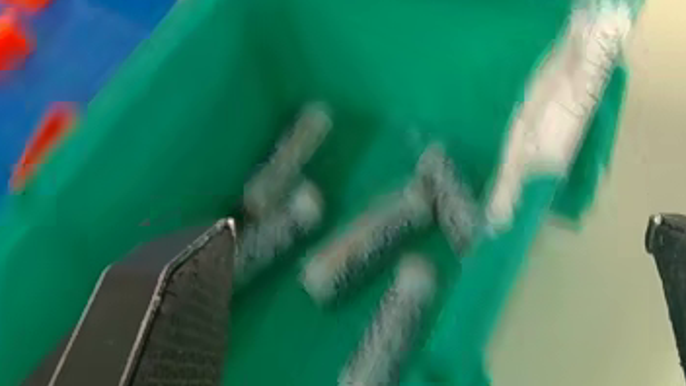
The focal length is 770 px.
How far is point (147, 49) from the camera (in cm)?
21.7
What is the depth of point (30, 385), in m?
0.065
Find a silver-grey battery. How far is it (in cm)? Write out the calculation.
Pixel: (369, 379)
Endpoints: (367, 327), (411, 349)
Span in pixels = √((411 − 367)² + (349 − 327)²) = 49 px
Actual span ≈ 1.3 cm
Depth = focal length × actual span / span in pixels = 770 × 1.3 / 49 = 20.4 cm
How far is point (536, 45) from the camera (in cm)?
21.5
